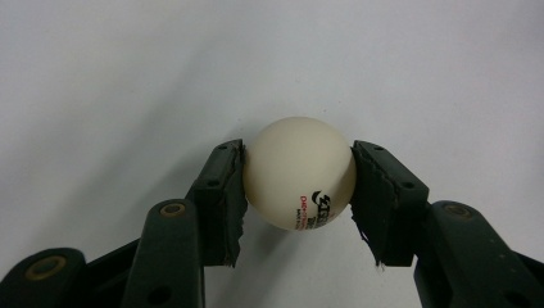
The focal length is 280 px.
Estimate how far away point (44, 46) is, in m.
0.121
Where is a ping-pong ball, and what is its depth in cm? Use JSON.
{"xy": [299, 167], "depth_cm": 7.3}
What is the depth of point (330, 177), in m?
0.074
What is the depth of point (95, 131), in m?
0.119
